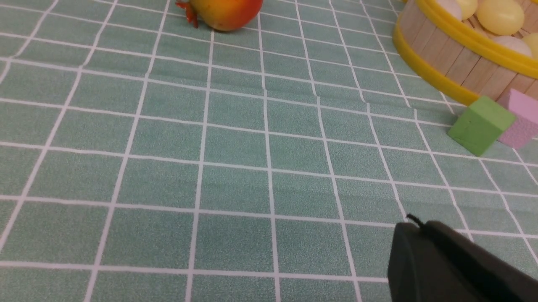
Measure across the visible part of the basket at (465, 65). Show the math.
True size ≈ 14.8 cm
Edge pixels: (399, 15), (509, 89)
Size in the image = √((509 − 399)² + (89 − 15)²) = 133 px
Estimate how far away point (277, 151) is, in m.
0.280
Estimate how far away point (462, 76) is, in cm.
37.9
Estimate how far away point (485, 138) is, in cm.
32.2
